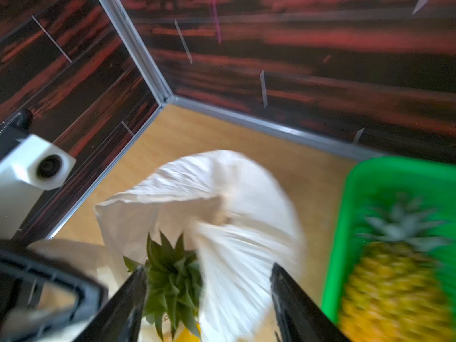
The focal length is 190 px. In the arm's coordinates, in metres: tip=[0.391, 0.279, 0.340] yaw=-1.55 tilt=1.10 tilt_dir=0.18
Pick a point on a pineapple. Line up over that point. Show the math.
Pineapple: at (394, 307)
Spot straight below the gripper: (257, 305)
Offset right in the picture ≈ 0.166 m
Offset up in the picture ≈ -0.005 m
Picture right, in the arm's axes = (cos(yaw), sin(yaw)) = (cos(-1.55), sin(-1.55)) = (0.021, -1.000)
Picture up, in the arm's axes = (-sin(yaw), cos(yaw)) = (1.000, 0.021)
Move = offset right × picture right + offset up × picture up = 0.166 × (0.021, -1.000) + (-0.005) × (1.000, 0.021) = (-0.002, -0.166) m
Target = tip + move = (0.391, 0.279) + (-0.002, -0.166) = (0.389, 0.113) m
Length of the move = √((-0.002)² + (-0.166)²) = 0.166 m
Lined up to begin with (within 0.02 m)? 0.166 ≥ 0.02, so no
